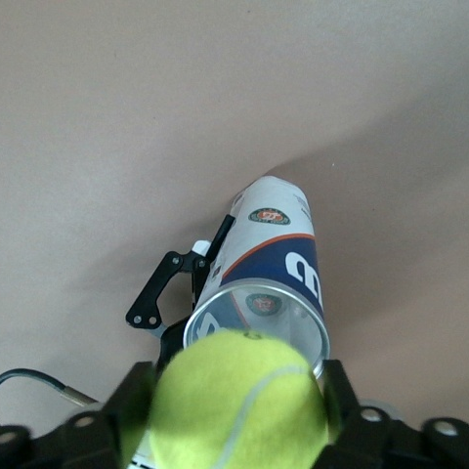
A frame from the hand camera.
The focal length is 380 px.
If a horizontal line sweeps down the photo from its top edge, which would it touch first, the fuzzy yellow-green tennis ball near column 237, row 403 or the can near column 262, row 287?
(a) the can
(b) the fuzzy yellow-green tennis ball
(a)

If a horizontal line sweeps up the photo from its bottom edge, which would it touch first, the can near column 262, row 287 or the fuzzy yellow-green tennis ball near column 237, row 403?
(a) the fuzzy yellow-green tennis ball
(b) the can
(a)

